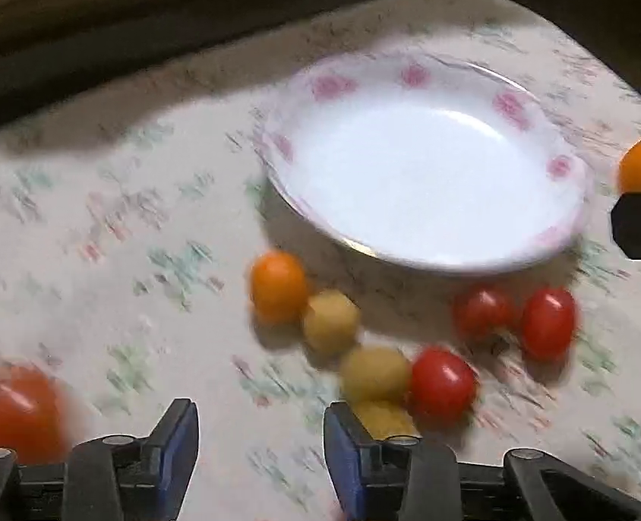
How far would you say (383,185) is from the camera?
0.305 m

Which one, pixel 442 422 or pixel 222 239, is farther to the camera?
pixel 222 239

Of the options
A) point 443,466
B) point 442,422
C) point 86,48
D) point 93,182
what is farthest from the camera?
point 86,48

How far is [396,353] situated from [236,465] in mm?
77

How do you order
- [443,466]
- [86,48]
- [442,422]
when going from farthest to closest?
[86,48]
[442,422]
[443,466]

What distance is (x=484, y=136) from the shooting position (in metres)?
0.335

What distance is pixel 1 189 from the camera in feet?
0.988

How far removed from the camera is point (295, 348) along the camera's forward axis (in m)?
0.247

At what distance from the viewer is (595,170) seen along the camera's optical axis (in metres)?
0.334

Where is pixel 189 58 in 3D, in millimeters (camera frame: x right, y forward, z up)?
(-89, 373, 142)

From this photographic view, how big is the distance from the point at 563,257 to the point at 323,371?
14.8 cm

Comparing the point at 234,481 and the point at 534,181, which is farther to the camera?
the point at 534,181

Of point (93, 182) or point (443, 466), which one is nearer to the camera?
point (443, 466)

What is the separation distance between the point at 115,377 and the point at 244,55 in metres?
0.250

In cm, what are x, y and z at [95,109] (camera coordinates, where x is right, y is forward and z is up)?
(-14.7, 34.7, 10.2)

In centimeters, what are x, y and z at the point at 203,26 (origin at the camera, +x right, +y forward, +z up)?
(-7.8, 36.7, 16.4)

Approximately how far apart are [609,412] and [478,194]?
0.136 m

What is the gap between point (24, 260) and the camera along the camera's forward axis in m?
0.267

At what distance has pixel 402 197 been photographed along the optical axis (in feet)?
0.988

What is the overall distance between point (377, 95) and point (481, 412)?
20.5 cm

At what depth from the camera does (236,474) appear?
0.208m

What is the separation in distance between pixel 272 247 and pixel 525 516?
220 mm

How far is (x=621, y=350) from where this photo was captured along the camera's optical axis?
9.97 inches
